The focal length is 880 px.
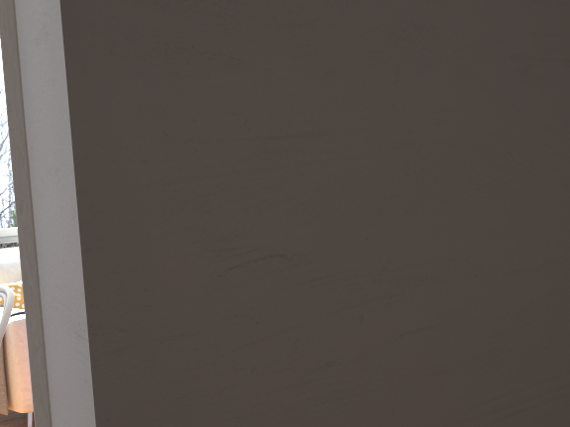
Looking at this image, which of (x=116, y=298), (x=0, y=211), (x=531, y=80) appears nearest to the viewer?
(x=116, y=298)

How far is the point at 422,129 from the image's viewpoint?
49.0 inches

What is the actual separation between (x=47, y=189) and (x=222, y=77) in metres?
0.23

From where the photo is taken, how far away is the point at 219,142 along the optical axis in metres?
1.02

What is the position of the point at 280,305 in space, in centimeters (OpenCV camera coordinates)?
(-1, 11, 107)

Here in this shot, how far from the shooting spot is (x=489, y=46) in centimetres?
135

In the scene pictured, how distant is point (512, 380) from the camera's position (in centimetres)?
138

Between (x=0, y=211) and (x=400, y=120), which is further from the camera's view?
(x=0, y=211)

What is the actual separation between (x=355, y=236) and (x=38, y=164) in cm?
41

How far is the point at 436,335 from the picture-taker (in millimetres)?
1258

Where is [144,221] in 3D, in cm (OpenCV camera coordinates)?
(-15, 1, 95)

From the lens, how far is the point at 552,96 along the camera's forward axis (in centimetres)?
146

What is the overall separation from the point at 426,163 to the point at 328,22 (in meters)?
0.26

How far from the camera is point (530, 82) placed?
4.65ft

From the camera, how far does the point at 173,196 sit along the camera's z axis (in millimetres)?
976

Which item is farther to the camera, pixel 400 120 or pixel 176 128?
pixel 400 120

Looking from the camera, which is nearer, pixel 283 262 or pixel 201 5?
pixel 201 5

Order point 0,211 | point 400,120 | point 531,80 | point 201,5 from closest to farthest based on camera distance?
point 201,5, point 400,120, point 531,80, point 0,211

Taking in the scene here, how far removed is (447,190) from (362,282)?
22cm

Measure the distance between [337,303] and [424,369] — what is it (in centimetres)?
20

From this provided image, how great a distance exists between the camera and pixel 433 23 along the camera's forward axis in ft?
4.15

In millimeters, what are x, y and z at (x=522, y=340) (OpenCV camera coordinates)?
(385, 206, 1396)

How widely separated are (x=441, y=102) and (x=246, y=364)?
19.5 inches
